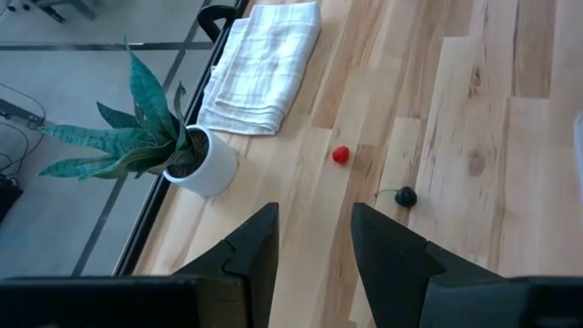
**Question:** What distance is the surface at (272,256) from the camera at? (in centimetres)
**Answer:** 8.8

**Question:** Depth-wise, how much farther is the surface at (57,57) than the surface at (517,98)? (in centimetres)
**Answer:** 238.5

**Question:** Which is farther away in this picture, the surface at (44,69) or the surface at (506,192)?
**Answer:** surface at (44,69)

**Question:** In three-dimensional space, how far apart are the surface at (57,57) and the surface at (179,56)? (in centimetres)
**Answer:** 157.9

